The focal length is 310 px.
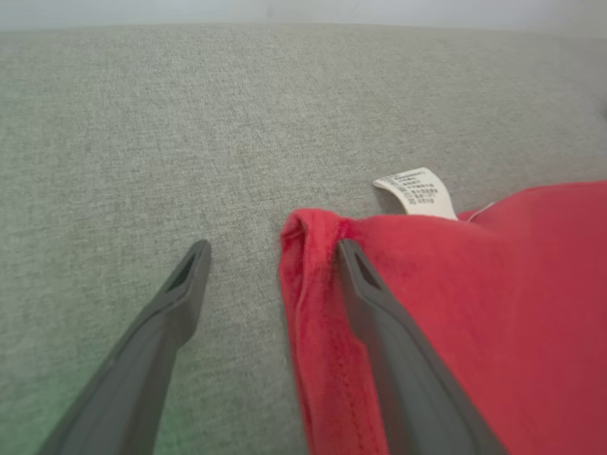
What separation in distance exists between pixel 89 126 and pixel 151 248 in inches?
2.55

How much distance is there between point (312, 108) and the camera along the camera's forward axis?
162mm

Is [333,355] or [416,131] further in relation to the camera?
[416,131]

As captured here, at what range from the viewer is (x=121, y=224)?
0.10 metres

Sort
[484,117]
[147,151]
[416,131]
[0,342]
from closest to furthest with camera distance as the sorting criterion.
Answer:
[0,342] < [147,151] < [416,131] < [484,117]

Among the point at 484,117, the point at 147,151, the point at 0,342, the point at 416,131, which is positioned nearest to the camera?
the point at 0,342

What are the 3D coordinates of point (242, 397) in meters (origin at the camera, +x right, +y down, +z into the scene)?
(-0.017, 0.048, 0.083)

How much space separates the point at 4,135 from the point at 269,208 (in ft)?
0.35

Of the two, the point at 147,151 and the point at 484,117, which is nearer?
the point at 147,151

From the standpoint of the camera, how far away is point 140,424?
5.6cm

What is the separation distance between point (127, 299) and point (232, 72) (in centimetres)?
13.1

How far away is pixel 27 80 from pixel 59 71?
1.5 centimetres

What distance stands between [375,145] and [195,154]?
88 mm

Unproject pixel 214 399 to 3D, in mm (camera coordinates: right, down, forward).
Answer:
(-25, 48, 81)

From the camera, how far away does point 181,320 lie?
78 millimetres

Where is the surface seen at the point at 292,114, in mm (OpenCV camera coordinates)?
(-6, -56, 155)

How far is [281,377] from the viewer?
8.9cm

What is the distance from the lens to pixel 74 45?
0.15 metres

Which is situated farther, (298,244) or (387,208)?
(387,208)

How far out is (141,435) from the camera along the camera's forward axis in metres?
0.06

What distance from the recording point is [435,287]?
0.11m

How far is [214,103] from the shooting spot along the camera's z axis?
0.14m

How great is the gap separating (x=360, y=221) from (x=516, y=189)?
0.11m
